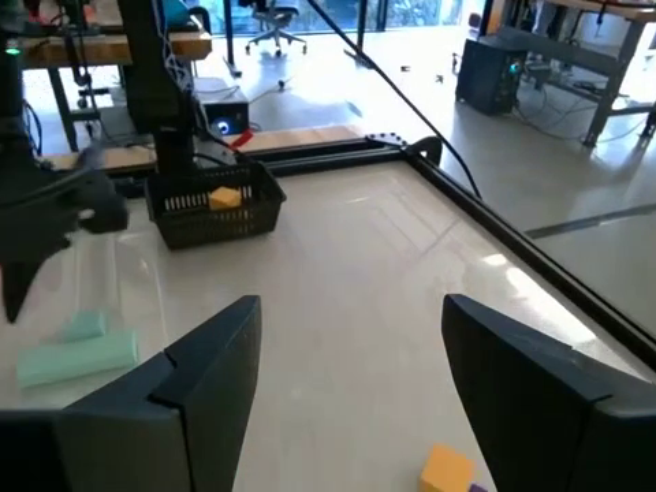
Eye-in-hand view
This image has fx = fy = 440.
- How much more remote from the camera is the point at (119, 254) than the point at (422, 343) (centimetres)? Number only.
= 9.1
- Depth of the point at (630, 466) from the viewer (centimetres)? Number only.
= 5.4
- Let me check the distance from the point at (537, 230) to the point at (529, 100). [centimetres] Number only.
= 193.1
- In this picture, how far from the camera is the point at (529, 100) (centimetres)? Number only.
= 350.5
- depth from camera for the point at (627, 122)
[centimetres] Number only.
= 326.9
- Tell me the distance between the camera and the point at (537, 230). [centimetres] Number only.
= 203.8
